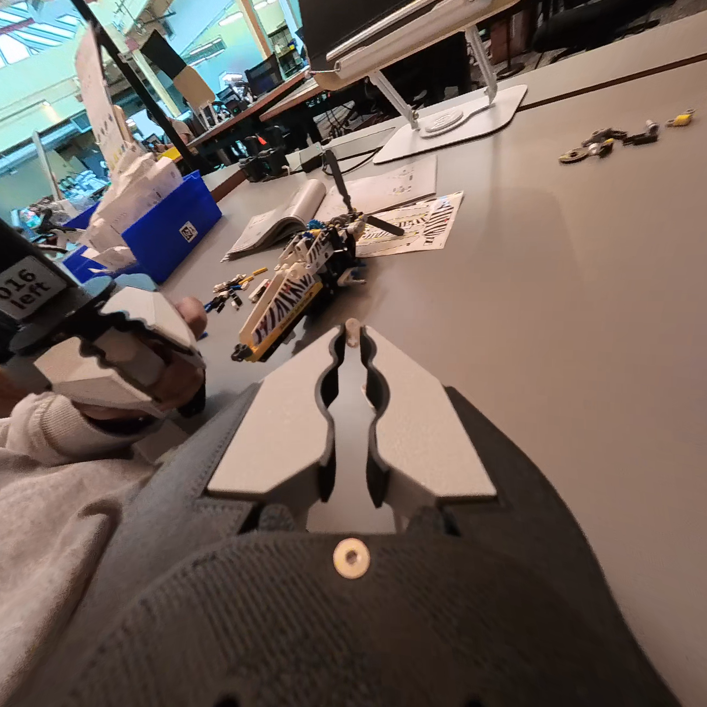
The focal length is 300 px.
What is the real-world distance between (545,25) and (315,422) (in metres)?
2.39

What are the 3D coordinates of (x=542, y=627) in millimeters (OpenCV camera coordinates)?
(27, 39, 43)

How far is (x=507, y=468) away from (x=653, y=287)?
198mm

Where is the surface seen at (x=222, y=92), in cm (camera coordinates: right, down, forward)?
(-155.0, -308.4, 351.1)

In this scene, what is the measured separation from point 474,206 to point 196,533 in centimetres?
36.2

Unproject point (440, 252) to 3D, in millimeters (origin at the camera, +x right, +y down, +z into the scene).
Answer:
(85, -98, 290)

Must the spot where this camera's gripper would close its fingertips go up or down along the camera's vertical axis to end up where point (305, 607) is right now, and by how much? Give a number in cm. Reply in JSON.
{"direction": "down", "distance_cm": 5.2}

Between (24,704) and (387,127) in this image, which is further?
(387,127)

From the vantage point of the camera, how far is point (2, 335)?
69.82 inches

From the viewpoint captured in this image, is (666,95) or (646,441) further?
(666,95)

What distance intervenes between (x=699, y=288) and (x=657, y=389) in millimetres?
76

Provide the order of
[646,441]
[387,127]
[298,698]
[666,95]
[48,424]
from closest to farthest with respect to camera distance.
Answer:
[298,698] → [646,441] → [48,424] → [666,95] → [387,127]

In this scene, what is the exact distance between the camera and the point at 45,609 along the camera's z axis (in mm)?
161

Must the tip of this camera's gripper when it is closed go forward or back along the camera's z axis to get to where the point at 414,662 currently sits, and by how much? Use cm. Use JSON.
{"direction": "back", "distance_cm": 11.3}

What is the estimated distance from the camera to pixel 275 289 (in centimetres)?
27.8

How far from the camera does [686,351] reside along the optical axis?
0.15m

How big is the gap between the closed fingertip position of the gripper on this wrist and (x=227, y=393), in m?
0.19

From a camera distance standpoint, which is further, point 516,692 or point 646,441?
point 646,441

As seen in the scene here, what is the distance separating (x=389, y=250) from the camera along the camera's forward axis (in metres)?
0.33

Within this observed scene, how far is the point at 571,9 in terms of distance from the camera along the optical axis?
143.0cm

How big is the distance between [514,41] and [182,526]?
13.951 feet

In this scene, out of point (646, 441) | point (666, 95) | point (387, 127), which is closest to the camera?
point (646, 441)

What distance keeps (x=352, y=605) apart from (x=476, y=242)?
0.30 meters

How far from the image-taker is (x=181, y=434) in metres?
0.28

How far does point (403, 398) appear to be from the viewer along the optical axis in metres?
0.09

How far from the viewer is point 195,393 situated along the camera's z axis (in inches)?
9.87

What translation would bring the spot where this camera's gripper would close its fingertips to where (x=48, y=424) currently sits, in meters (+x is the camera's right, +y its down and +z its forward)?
(-0.260, 0.075, 0.100)
